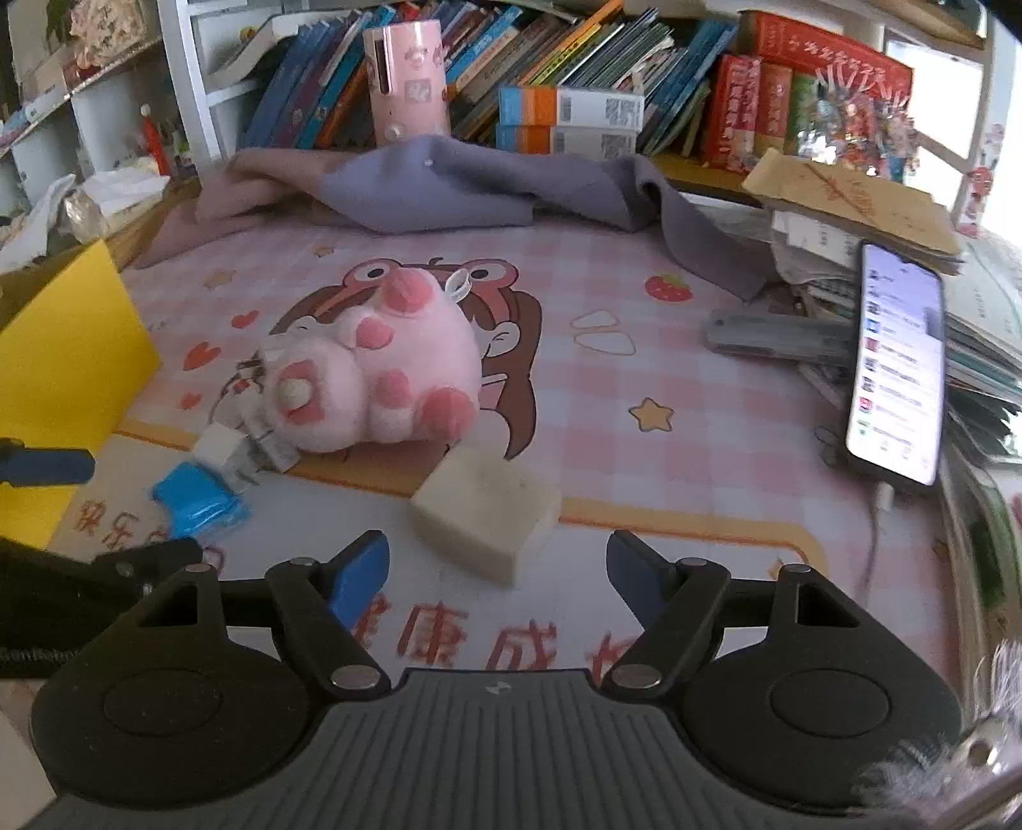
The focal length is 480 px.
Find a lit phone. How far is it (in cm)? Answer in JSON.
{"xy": [897, 363], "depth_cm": 20.7}
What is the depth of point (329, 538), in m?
0.21
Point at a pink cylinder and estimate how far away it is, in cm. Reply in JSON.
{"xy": [408, 80], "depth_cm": 38.0}
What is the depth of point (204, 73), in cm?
40.5
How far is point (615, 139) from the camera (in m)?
0.41
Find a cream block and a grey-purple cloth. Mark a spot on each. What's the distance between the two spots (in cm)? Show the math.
Cream block: at (490, 511), depth: about 18.6 cm
Grey-purple cloth: at (460, 185), depth: about 39.2 cm
Difference in the image plane: about 25.3 cm
Depth difference = 39.2 - 18.6 = 20.6 cm
Straight-line distance = sqrt(difference in the image plane^2 + depth difference^2) = sqrt(25.3^2 + 20.6^2) = 32.6 cm
